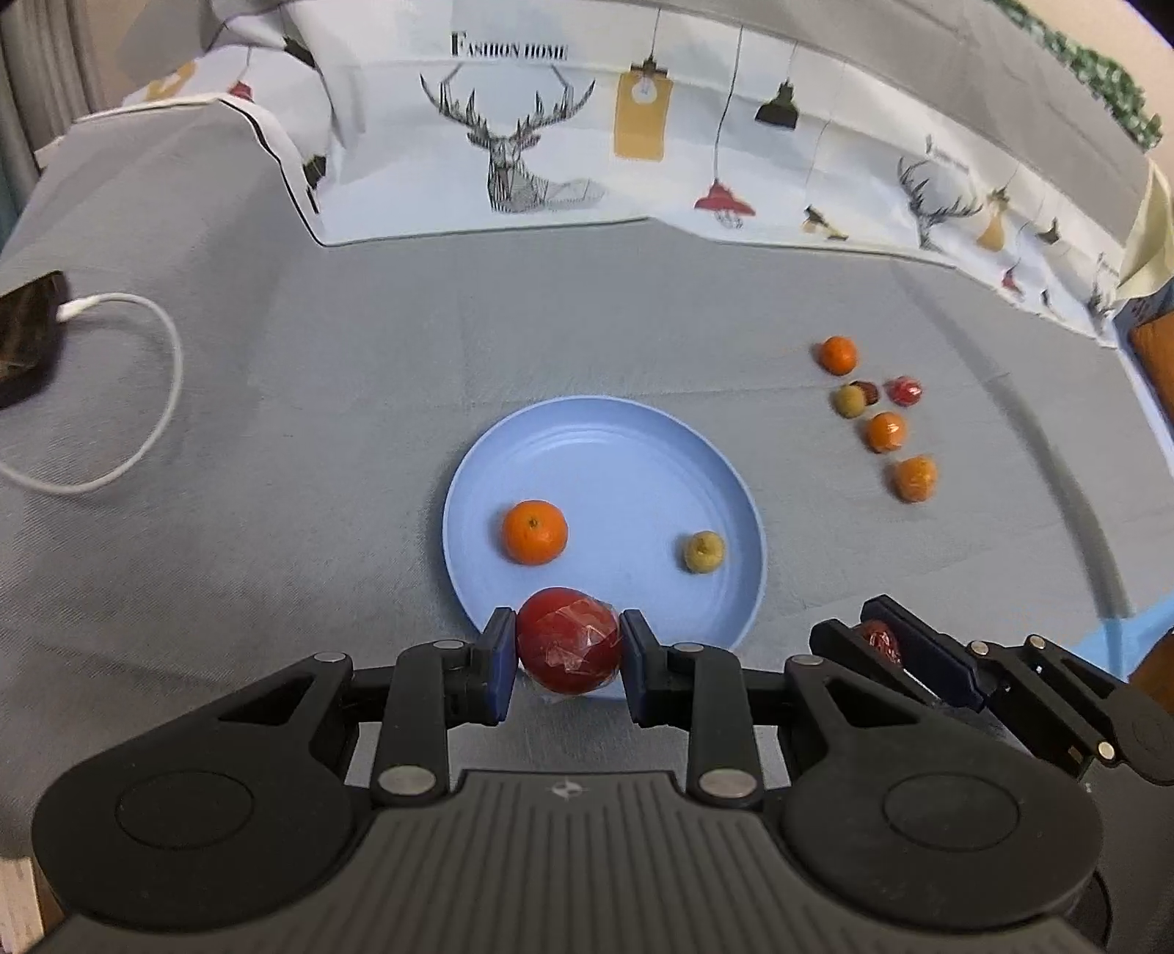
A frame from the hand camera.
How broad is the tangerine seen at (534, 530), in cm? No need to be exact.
about 4 cm

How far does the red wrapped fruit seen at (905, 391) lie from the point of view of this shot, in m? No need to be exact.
about 0.45 m

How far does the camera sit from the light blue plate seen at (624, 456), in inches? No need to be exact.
about 14 in

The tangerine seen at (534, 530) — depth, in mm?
about 304 mm

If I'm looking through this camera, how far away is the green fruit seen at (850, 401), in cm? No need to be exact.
about 43 cm

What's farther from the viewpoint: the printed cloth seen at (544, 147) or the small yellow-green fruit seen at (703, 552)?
the printed cloth

